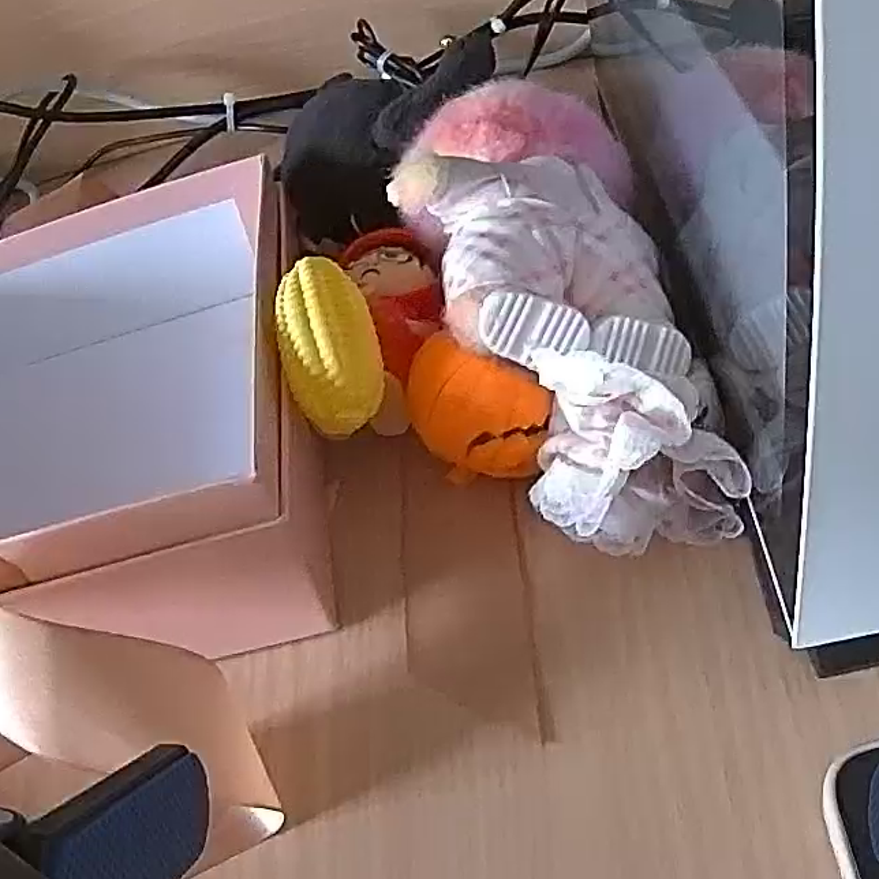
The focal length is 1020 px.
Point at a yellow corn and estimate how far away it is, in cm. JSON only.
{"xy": [325, 351], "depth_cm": 28.7}
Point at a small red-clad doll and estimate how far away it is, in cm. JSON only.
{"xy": [392, 281], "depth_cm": 34.9}
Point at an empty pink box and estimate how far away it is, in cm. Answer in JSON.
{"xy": [193, 567], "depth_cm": 26.8}
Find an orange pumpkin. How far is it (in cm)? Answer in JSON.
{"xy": [481, 403], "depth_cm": 29.8}
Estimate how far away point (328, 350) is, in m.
0.29
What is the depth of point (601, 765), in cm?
26.0
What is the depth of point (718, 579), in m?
0.29
